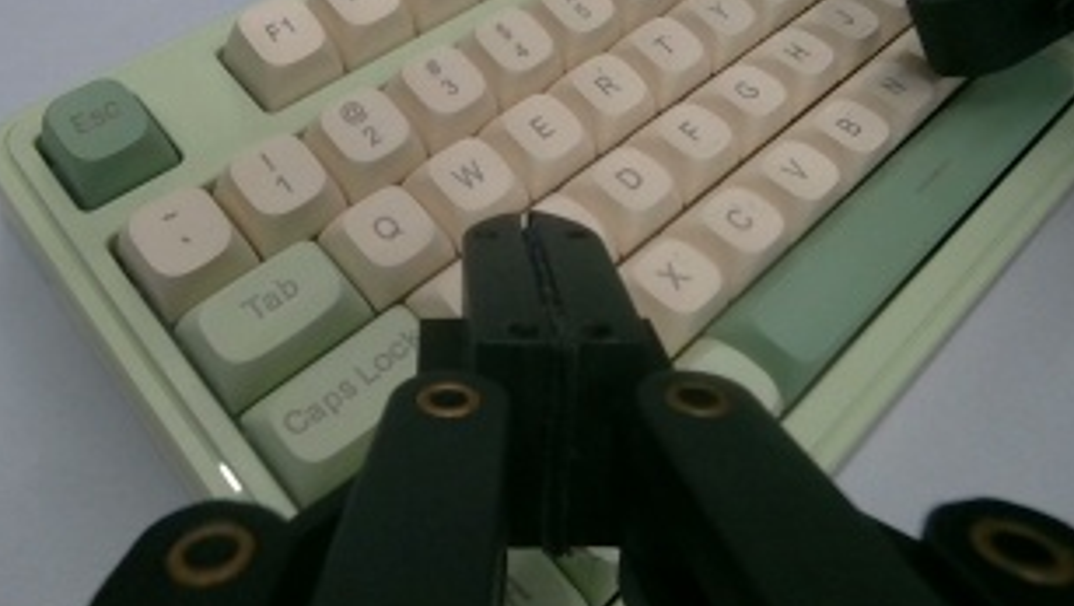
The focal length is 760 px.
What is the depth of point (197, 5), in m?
0.205
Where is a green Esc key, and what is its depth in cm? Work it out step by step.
Pixel: (106, 148)
Endpoints: (73, 92), (131, 188)
Size in pixels = √((131 - 73)² + (188 - 92)²) = 112 px
True size ≈ 1.9 cm
Depth = focal length × true size / size in pixels = 760 × 1.9 / 112 = 12.9 cm
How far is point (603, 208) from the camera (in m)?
0.138
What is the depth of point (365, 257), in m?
0.128
